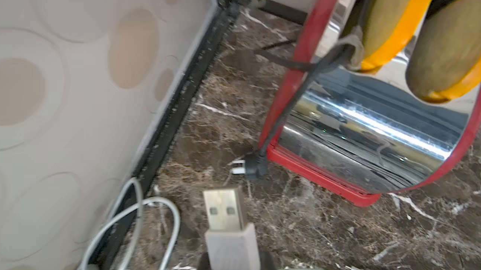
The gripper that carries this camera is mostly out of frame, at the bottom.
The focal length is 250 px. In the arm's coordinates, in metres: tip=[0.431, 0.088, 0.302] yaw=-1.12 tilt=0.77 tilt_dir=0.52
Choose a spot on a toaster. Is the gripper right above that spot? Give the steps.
Toaster: pixel (375, 117)
Where the gripper would land: (234, 265)
Gap right in the picture ≈ 0.119 m
Gap up in the picture ≈ 0.091 m
Picture right, in the arm's axes = (cos(yaw), sin(yaw)) = (cos(-1.12), sin(-1.12)) = (0.436, -0.900)
Picture up, in the arm's axes = (-sin(yaw), cos(yaw)) = (0.900, 0.436)
Move = gap right * picture right + gap up * picture up = 0.119 * (0.436, -0.900) + 0.091 * (0.900, 0.436) = (0.134, -0.067) m
Goal = tip + move = (0.431, 0.088) + (0.134, -0.067) = (0.565, 0.021) m
Length of the move = sqrt(0.134^2 + (-0.067)^2) = 0.150 m
Lined up (within 0.02 m)? 0.150 >= 0.02, so no
